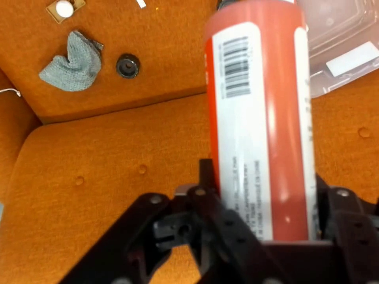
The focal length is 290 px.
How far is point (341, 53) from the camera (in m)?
0.72
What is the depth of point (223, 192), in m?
0.13
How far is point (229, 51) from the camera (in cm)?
12.7
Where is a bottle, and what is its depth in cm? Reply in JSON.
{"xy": [242, 129], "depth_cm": 12.5}
